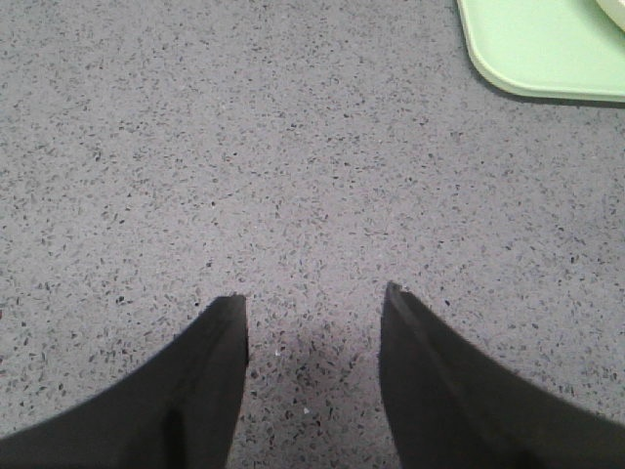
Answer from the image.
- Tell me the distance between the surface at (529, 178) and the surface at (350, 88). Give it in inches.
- 4.5 inches.
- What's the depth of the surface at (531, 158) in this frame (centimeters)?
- 27.3 centimeters.
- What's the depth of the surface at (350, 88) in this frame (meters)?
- 0.286 meters.
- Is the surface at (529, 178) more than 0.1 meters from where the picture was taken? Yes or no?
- Yes.
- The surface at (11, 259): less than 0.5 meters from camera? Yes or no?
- Yes.
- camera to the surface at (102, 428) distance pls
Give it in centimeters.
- 6.4 centimeters.
